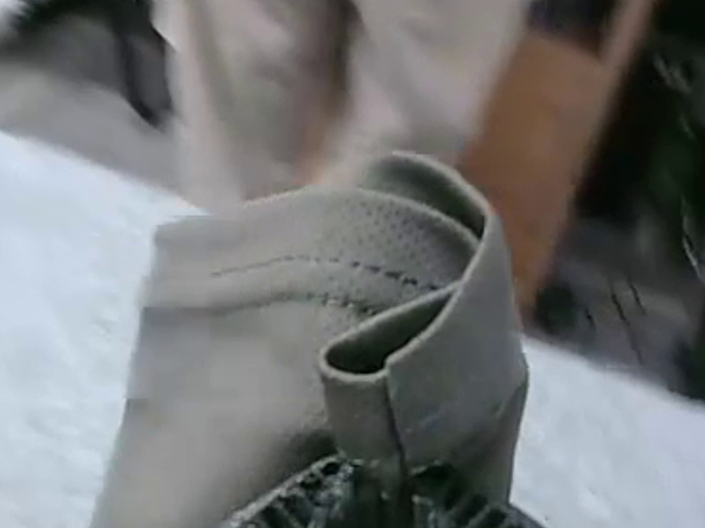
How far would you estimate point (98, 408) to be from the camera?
496 millimetres

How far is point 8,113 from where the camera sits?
1.732 m

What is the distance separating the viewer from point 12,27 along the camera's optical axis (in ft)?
6.314

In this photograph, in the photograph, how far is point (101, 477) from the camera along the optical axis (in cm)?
46.5

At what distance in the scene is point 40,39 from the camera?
1916mm

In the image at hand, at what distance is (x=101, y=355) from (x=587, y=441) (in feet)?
0.952

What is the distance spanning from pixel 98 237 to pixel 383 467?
19.60 inches

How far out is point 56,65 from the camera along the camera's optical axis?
185.1 centimetres

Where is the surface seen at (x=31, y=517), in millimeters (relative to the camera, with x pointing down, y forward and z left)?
(128, 448, 160)

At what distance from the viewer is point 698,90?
1.332 m

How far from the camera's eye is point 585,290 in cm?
146.7

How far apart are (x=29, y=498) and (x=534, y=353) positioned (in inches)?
11.74

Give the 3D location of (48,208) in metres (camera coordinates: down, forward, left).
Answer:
(-0.036, 0.609, 0.201)

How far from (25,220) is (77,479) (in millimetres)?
208

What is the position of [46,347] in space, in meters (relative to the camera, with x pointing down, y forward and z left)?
(0.050, 0.525, 0.177)

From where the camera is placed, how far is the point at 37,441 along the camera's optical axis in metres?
0.479
